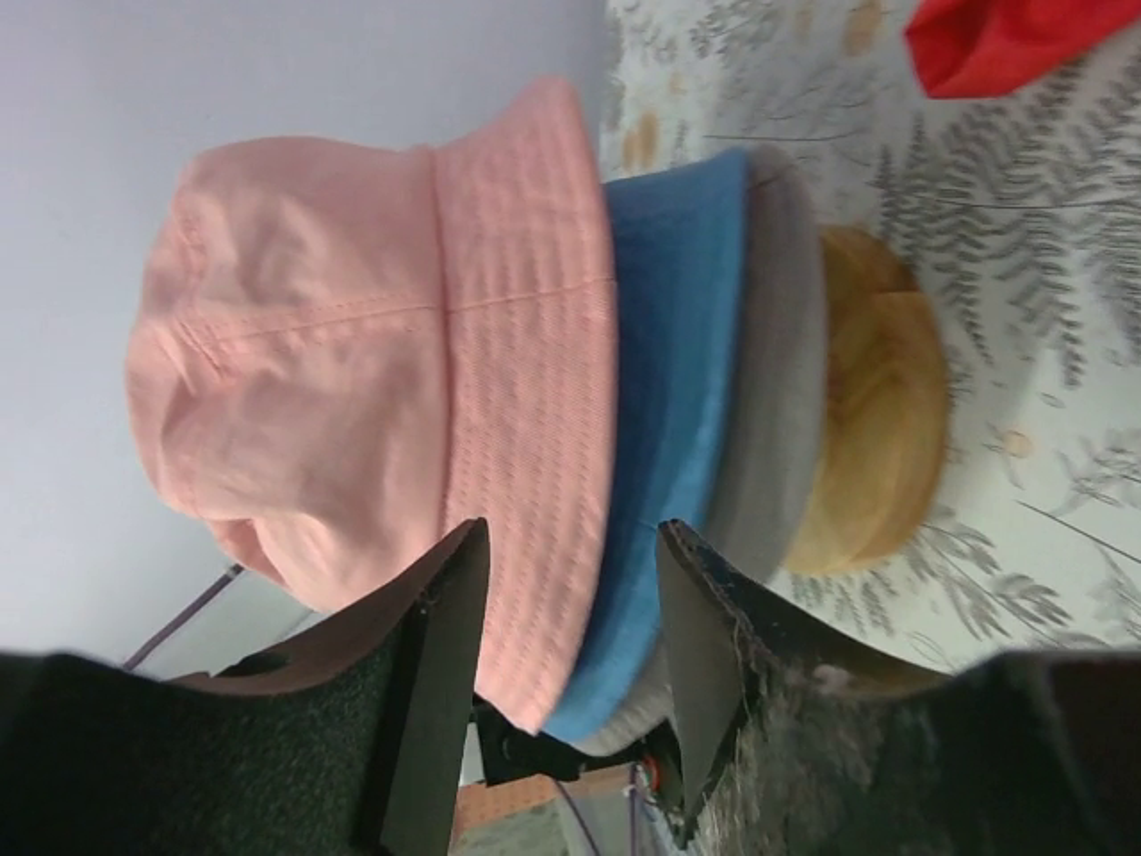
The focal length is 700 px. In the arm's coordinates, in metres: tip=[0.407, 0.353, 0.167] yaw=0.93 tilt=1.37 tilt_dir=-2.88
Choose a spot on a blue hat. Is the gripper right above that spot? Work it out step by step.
Blue hat: at (680, 223)
Spot straight below the gripper: (1133, 472)
Offset right in the image ≈ -0.062 m
Offset up in the image ≈ 0.066 m
Image right, in the arm's axes = (cos(yaw), sin(yaw)) = (cos(0.93), sin(0.93)) = (0.598, 0.802)
Image up, in the arm's axes = (-sin(yaw), cos(yaw)) = (-0.802, 0.598)
Move = offset right * image right + offset up * image up = -0.062 * (0.598, 0.802) + 0.066 * (-0.802, 0.598) = (-0.090, -0.010) m
Target = tip + move = (0.407, 0.353) + (-0.090, -0.010) = (0.317, 0.343) m
Distance to move = sqrt((-0.090)^2 + (-0.010)^2) = 0.091 m
Lined up (within 0.02 m)? 0.091 >= 0.02, so no
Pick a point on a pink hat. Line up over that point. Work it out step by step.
Pink hat: at (369, 361)
Spot straight below the gripper: (1133, 472)
Offset right in the image ≈ -0.068 m
Offset up in the image ≈ 0.029 m
Image right, in the arm's axes = (cos(yaw), sin(yaw)) = (cos(0.93), sin(0.93)) = (0.598, 0.802)
Image up, in the arm's axes = (-sin(yaw), cos(yaw)) = (-0.802, 0.598)
Move = offset right * image right + offset up * image up = -0.068 * (0.598, 0.802) + 0.029 * (-0.802, 0.598) = (-0.064, -0.037) m
Target = tip + move = (0.407, 0.353) + (-0.064, -0.037) = (0.343, 0.316) m
Distance to move = sqrt((-0.064)^2 + (-0.037)^2) = 0.074 m
Lined up to begin with (within 0.02 m)? 0.074 >= 0.02, so no
